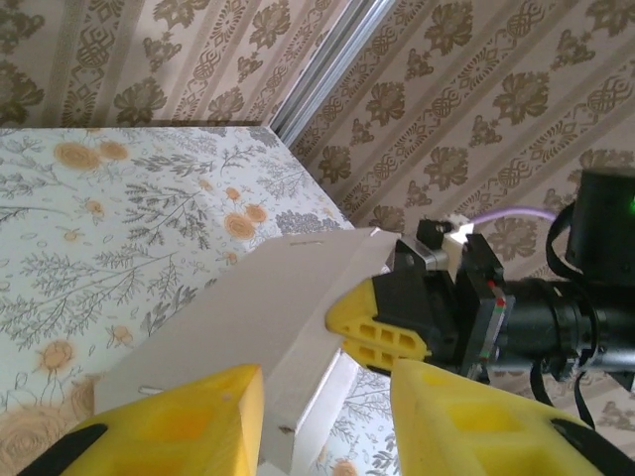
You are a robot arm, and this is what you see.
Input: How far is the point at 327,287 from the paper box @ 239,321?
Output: 0.067 meters
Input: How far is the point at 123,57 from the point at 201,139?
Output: 0.148 meters
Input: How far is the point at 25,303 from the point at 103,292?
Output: 0.053 meters
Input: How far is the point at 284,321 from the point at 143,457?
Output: 0.197 meters
